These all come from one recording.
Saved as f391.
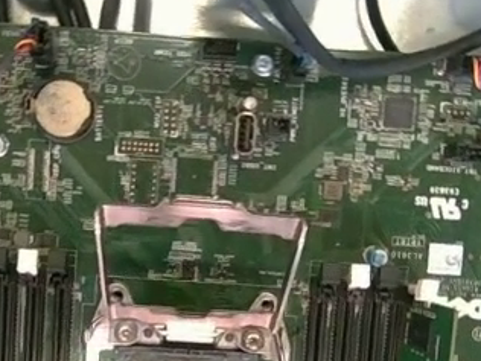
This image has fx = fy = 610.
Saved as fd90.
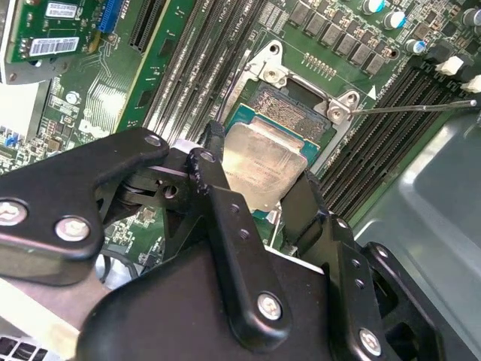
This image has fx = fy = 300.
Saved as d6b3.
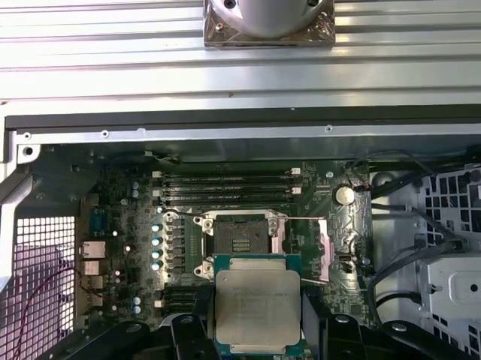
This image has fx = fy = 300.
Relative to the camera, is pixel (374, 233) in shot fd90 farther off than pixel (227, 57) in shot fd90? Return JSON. {"value": true}
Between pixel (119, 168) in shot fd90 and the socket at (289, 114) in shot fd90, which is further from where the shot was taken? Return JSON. {"value": "socket at (289, 114) in shot fd90"}
